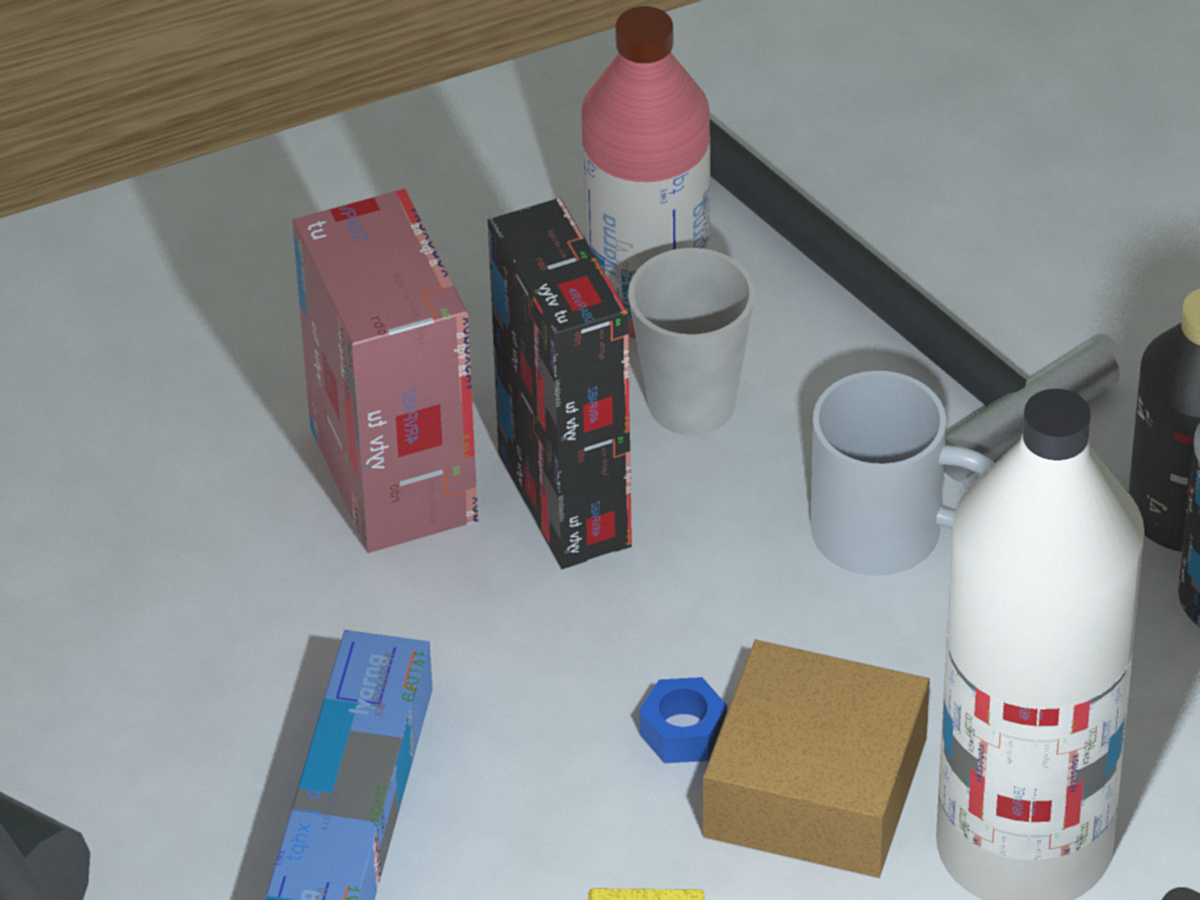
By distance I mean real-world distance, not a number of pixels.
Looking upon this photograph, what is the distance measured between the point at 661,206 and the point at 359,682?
321 mm

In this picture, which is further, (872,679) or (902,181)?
(902,181)

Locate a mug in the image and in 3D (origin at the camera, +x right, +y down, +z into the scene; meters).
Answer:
(881,472), at (0.143, 0.011, 2.521)

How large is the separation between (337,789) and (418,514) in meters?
0.202

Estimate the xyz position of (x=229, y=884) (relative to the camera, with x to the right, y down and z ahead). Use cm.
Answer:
(-18.3, 21.5, 245.0)

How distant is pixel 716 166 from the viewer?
2.760m

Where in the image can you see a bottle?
(644,153)

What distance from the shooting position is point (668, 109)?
258.9 centimetres

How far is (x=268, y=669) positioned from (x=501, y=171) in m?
0.381

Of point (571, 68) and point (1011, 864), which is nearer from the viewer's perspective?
point (1011, 864)

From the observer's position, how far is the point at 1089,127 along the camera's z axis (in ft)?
9.197

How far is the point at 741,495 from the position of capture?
261.9 cm

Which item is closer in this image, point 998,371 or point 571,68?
point 998,371

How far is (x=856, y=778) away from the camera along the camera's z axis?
7.958 feet

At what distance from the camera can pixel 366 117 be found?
9.247 ft

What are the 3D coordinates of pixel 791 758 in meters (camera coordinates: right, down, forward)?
(0.094, 0.152, 2.435)

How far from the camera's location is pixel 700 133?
2605 millimetres

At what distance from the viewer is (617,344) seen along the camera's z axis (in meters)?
2.478

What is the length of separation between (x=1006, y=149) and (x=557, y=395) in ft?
1.377
